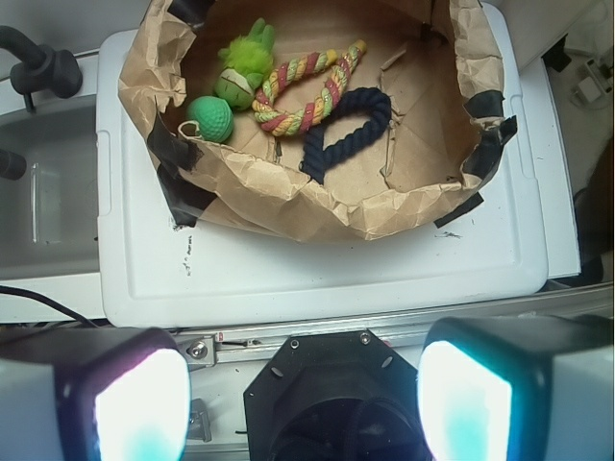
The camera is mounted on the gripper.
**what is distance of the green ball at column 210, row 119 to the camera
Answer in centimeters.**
approx. 26 centimeters

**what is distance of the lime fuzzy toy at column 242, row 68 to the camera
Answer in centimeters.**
approx. 26 centimeters

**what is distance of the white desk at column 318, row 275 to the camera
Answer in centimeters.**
approx. 28 centimeters

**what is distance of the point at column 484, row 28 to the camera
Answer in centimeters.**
approx. 19 centimeters

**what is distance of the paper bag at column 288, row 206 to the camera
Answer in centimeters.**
approx. 18 centimeters

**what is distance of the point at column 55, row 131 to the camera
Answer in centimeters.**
approx. 31 centimeters

